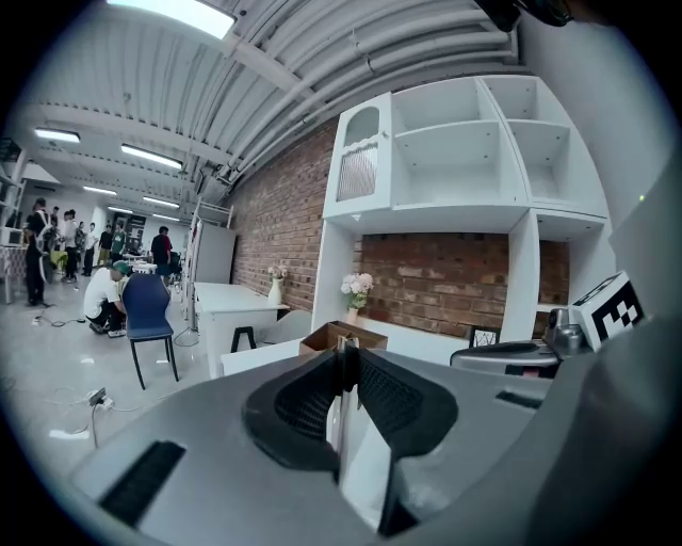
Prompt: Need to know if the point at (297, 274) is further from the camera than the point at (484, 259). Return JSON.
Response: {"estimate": true}

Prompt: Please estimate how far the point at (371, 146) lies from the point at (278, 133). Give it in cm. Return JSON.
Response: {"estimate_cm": 170}

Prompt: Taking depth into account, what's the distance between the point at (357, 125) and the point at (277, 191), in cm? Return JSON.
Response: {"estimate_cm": 129}

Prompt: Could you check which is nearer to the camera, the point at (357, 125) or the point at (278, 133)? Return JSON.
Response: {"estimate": "point at (357, 125)"}

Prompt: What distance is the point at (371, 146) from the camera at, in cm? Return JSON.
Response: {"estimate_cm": 55}

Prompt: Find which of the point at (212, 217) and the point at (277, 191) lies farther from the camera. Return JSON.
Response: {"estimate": "point at (212, 217)"}

